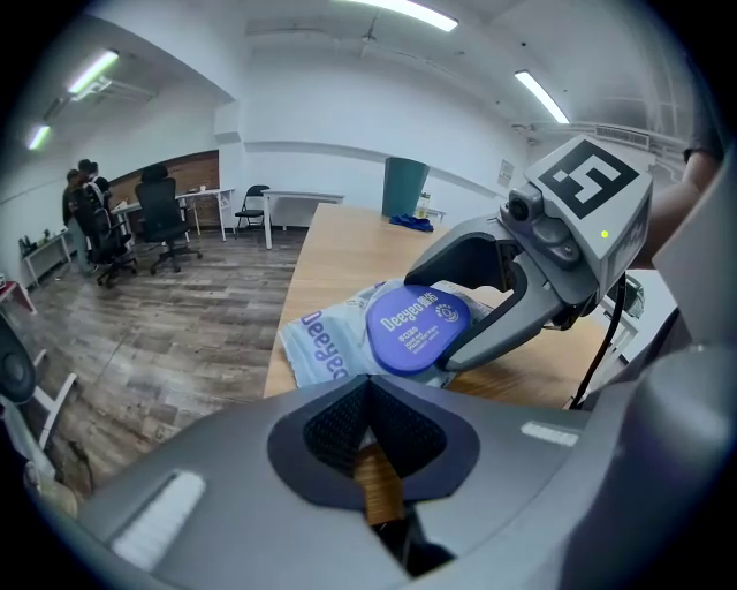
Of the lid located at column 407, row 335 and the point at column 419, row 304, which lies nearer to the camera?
It looks like the lid located at column 407, row 335 is nearer.
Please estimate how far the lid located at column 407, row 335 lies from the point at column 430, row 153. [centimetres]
I get 354.2cm.
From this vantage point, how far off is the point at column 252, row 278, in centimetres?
Close to 150.3cm.
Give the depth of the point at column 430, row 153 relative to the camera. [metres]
The point at column 430, row 153 sits about 2.488m away.
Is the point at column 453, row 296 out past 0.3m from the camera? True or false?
false
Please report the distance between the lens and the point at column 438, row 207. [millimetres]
About 3109mm from the camera.
